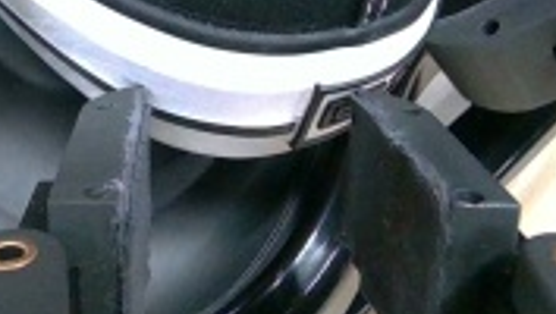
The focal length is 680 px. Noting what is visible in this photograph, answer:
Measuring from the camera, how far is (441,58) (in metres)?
0.123

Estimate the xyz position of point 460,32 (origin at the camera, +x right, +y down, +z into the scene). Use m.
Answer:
(0.030, -0.021, 0.119)

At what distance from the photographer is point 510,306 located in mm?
74

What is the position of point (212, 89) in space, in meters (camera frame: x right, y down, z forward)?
(-0.012, -0.012, 0.116)

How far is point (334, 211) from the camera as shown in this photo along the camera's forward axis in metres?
0.145

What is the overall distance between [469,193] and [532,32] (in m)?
0.052

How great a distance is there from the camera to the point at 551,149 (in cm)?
29.3

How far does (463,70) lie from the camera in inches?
4.83

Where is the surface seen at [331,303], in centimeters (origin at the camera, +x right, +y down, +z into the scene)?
(1.0, 3.0, 14.8)

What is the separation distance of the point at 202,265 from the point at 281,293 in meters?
0.017

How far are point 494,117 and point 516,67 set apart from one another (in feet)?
0.576

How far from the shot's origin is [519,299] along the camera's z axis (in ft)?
0.234

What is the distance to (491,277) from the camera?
0.074 metres

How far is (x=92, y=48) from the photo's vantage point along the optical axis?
0.110 metres

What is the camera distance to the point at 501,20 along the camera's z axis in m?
0.115
